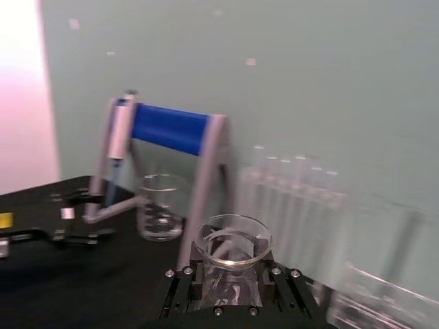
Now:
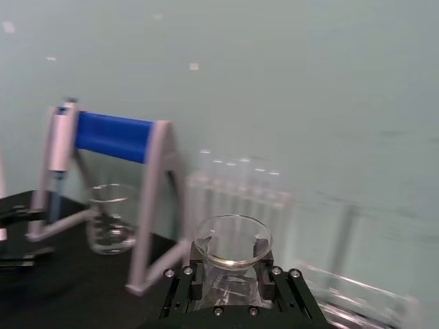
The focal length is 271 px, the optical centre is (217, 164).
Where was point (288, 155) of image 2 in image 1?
[346, 155]
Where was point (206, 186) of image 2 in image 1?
[258, 181]
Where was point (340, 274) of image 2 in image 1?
[396, 283]
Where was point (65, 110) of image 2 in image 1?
[125, 101]
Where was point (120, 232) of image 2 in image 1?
[167, 221]
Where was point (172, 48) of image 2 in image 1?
[229, 43]
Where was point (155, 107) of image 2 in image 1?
[208, 102]
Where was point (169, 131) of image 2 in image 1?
[224, 125]
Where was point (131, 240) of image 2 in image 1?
[177, 229]
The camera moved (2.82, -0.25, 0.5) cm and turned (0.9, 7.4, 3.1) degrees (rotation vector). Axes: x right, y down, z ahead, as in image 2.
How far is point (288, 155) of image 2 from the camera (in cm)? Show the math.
Same point in image 1: (346, 155)
Lens distortion: small
With the camera's turn undone = (346, 155) rotated by (-0.9, -7.4, -3.1) degrees = (305, 154)
Shift in x = 305 - 288 = 17 px
Pixels from centre = 305 - 217 = 88 px
Depth = (focal length * move right - pixels from centre * move ahead) / shift = (271 * 2.82 - 88 * 0.5) / 17 = (764.22 - 44) / 17 = 720.22 / 17 = 42.4 cm
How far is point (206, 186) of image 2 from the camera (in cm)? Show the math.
Same point in image 1: (258, 181)
Lens distortion: small
With the camera's turn undone = (258, 181) rotated by (-0.9, -7.4, -3.1) degrees = (224, 184)
Shift in x = 224 - 206 = 18 px
Pixels from centre = 224 - 217 = 7 px
Depth = (focal length * move right - pixels from centre * move ahead) / shift = (271 * 2.82 - 7 * 0.5) / 18 = (764.22 - 3.5) / 18 = 760.72 / 18 = 42.3 cm
